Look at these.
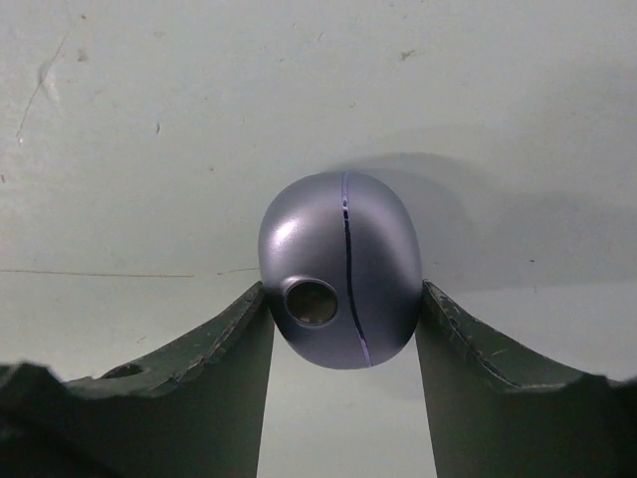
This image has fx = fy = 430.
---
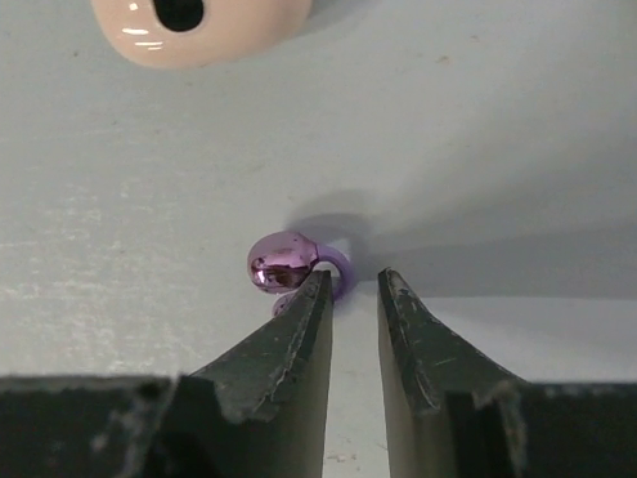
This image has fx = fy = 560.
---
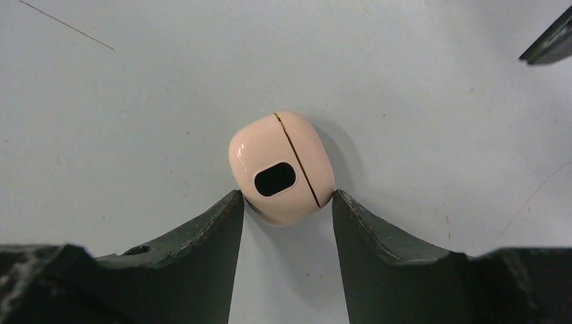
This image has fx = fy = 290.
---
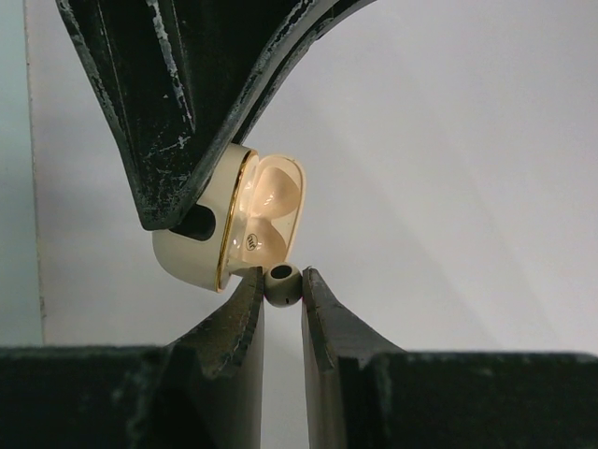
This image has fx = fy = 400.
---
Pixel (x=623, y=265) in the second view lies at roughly 13.0cm from the camera.
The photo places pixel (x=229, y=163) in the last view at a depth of 13.2cm.
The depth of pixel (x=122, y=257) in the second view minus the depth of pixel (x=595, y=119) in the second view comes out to 5.5cm.
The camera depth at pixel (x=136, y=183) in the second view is 16.5cm.
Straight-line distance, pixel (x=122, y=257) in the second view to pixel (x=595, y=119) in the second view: 14.0cm.
